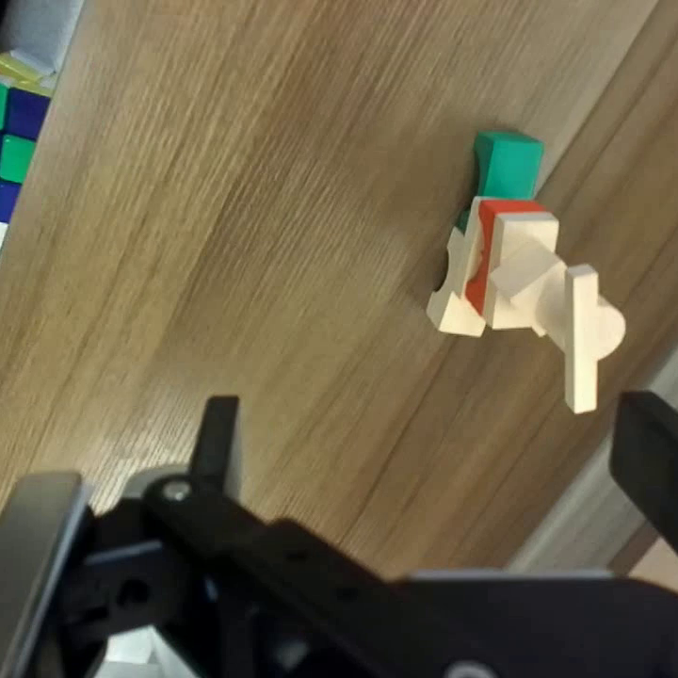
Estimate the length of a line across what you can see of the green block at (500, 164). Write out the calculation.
Physical span ~ 3.6 cm
Endpoints: (475, 163), (540, 166)
Apparent span = sqrt((540 - 475)**2 + (166 - 163)**2) = 65 px
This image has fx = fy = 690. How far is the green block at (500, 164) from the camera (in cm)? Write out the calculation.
Depth = focal length * physical span / apparent span = 690 * 3.6 / 65 = 38.2 cm
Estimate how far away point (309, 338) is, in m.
0.46
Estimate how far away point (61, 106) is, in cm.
37.1
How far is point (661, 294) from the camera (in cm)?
48.4
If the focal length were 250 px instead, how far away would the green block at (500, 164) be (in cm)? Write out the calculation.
Depth = focal length * physical span / apparent span = 250 * 3.6 / 65 = 13.8 cm
